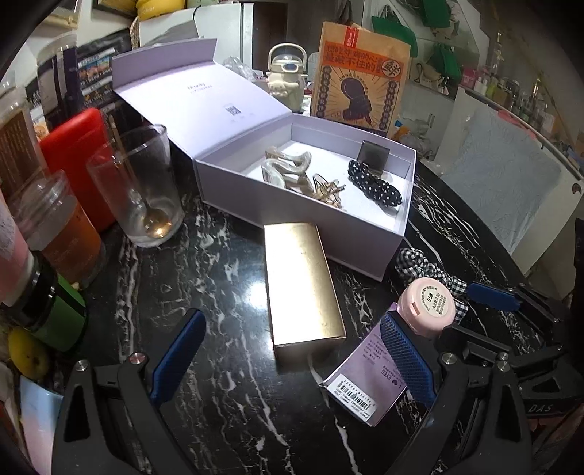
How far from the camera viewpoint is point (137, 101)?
0.201 meters

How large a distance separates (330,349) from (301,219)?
0.111m

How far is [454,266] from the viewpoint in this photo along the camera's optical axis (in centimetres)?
21.1

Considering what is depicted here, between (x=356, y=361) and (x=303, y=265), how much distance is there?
0.077m

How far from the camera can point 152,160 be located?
15.0 cm

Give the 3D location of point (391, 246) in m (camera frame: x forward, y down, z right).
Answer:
(0.164, -0.001, 0.079)

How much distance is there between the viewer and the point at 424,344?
0.246ft

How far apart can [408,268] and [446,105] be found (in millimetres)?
2248

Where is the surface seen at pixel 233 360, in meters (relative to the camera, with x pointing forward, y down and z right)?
(0.145, 0.082, -0.042)

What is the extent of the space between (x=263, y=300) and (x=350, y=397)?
0.101 meters

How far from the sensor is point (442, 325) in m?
0.129

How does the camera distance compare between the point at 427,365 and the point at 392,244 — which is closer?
the point at 427,365

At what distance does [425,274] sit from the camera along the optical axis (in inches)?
7.00

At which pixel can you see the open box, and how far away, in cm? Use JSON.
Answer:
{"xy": [277, 205], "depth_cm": 19.8}

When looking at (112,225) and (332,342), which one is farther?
(112,225)

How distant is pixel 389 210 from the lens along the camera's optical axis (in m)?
0.259

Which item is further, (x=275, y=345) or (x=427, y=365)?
(x=275, y=345)

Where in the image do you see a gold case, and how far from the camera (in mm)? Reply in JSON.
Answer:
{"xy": [303, 285], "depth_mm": 147}

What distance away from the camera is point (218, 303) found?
0.174 m
